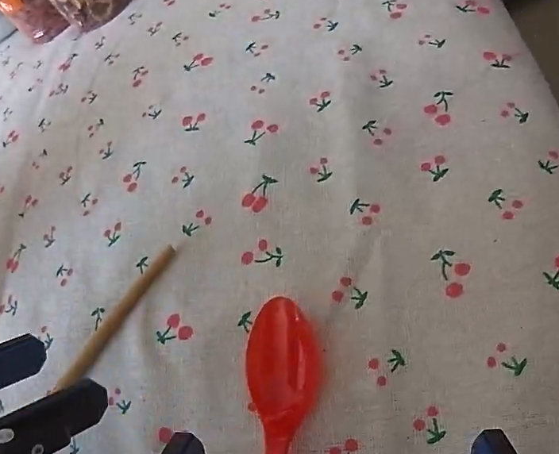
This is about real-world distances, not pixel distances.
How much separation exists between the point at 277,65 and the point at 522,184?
0.447 feet

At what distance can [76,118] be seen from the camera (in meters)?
0.286

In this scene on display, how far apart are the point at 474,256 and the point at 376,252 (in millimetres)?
36

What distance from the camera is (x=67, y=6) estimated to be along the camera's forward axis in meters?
0.315

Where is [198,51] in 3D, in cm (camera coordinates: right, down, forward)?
(-4.9, -10.3, 27.2)

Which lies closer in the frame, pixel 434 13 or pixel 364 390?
pixel 364 390

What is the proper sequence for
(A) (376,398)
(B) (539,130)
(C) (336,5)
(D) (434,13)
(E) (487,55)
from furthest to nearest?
(C) (336,5), (D) (434,13), (E) (487,55), (B) (539,130), (A) (376,398)

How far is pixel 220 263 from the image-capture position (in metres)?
0.199

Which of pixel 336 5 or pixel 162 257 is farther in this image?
pixel 336 5

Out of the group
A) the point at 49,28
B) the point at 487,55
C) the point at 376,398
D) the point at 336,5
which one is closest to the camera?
the point at 376,398

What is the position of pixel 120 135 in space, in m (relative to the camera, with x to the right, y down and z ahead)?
(-0.089, -0.053, 0.263)

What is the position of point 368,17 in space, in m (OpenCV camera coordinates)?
(0.043, -0.113, 0.241)

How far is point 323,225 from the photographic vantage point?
19.1 centimetres

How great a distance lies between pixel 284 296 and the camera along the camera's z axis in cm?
17.2

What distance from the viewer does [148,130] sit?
10.06 inches

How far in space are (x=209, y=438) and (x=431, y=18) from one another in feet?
0.716

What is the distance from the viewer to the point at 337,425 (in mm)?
152

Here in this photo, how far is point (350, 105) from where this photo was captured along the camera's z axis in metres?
0.215

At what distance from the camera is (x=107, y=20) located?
1.086 ft

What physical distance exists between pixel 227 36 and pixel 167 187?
0.102 m

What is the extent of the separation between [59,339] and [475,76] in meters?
0.224

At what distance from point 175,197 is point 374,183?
3.63 inches

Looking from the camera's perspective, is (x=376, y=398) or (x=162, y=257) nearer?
(x=376, y=398)
